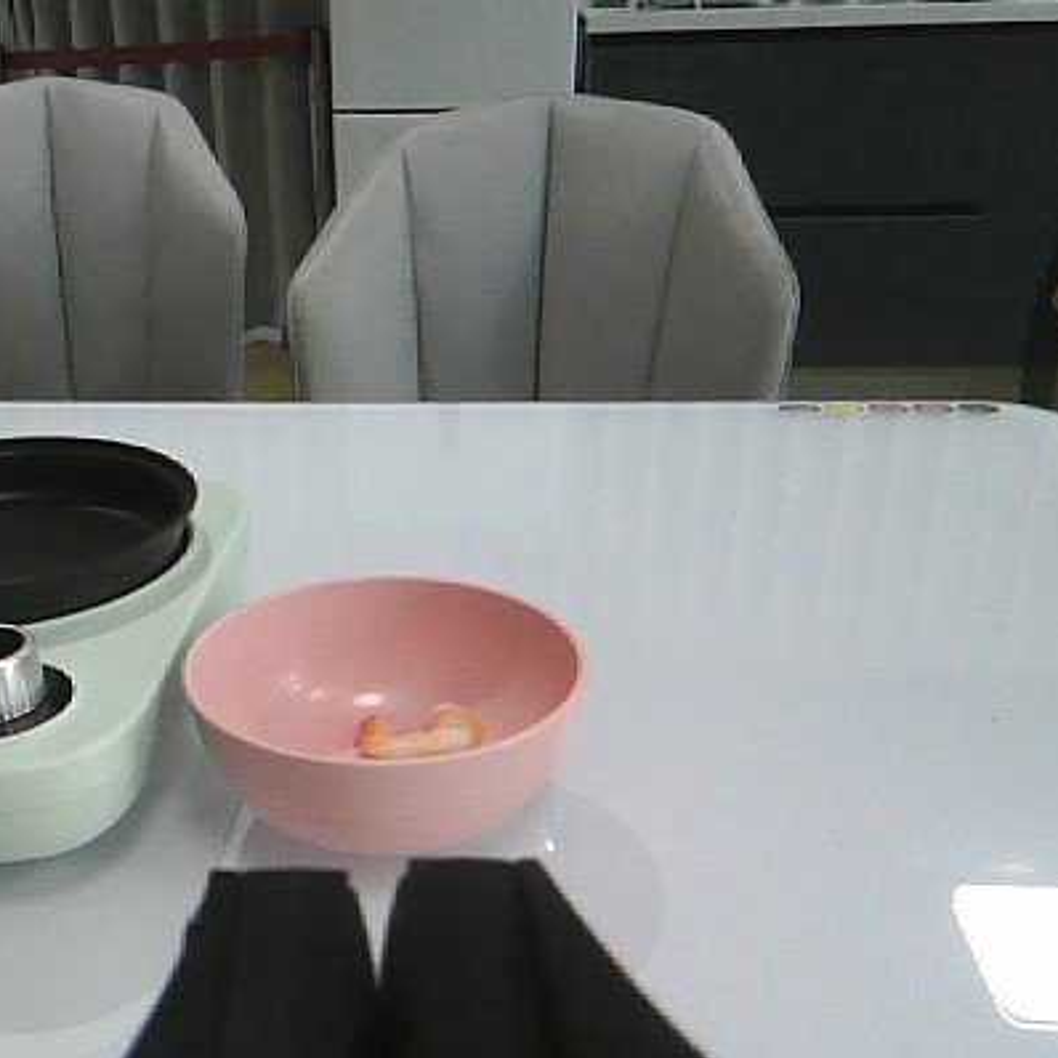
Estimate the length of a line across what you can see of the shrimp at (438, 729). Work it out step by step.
True size ≈ 4.6 cm
Edges: (356, 742), (485, 723)
Apparent size = √((485 − 356)² + (742 − 723)²) = 130 px
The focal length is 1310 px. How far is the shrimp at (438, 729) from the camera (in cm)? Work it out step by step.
Depth = focal length × true size / apparent size = 1310 × 4.6 / 130 = 46.4 cm
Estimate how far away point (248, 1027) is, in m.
0.088
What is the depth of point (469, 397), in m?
1.337
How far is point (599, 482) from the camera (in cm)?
75.2
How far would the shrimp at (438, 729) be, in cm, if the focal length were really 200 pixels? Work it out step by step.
Depth = focal length × true size / apparent size = 200 × 4.6 / 130 = 7.1 cm
